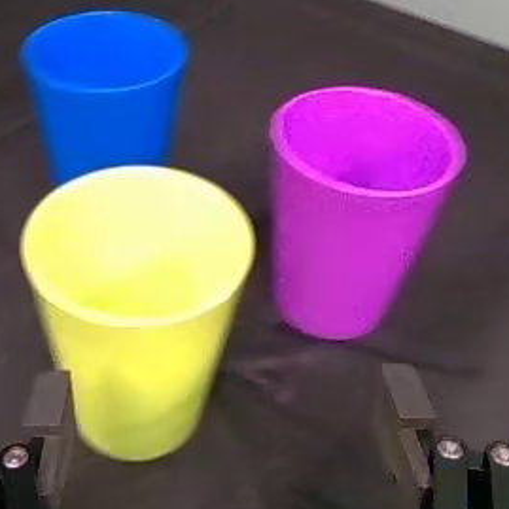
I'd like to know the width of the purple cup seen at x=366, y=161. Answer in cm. 5.6
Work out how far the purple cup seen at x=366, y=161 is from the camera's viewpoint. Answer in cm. 29.5
